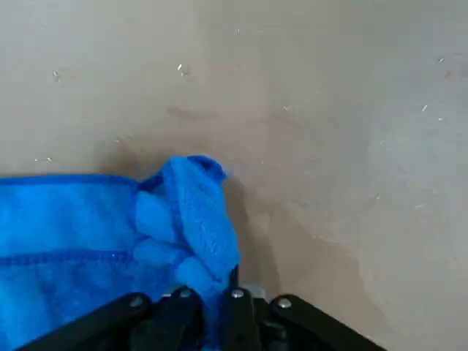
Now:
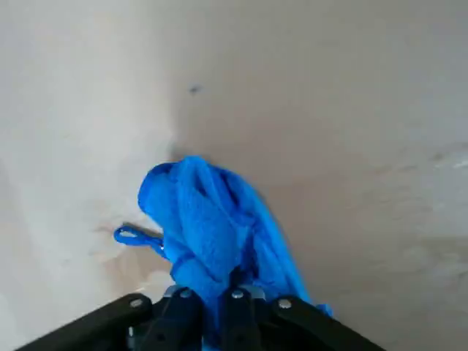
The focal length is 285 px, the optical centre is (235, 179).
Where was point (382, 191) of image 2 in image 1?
out of view
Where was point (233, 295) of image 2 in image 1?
on the gripper
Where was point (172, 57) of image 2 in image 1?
out of view
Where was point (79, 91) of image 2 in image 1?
out of view
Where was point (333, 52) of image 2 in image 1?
out of view
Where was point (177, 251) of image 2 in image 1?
moved
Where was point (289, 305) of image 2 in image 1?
on the gripper
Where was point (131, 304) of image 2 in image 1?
on the gripper
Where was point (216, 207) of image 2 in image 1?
moved
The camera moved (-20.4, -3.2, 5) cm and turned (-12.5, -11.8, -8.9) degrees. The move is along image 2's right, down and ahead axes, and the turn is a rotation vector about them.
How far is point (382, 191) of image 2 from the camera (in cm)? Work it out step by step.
Same point in image 1: out of view, so can't triangulate
Estimated depth ≈ 14.0 cm
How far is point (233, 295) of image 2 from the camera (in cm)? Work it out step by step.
Same point in image 1: it moves with the camera, so can't triangulate
Estimated depth ≈ 10.9 cm
